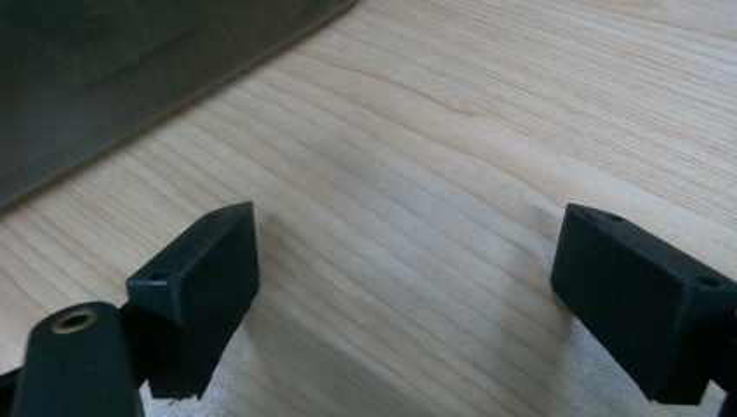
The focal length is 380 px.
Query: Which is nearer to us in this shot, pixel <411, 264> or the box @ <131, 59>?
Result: pixel <411, 264>
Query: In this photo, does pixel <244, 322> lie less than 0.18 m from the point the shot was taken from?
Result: yes
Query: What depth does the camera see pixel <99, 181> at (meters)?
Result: 0.117 m
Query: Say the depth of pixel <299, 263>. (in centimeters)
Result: 10.4 cm
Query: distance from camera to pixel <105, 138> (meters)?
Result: 0.125 m
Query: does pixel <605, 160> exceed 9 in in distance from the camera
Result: no
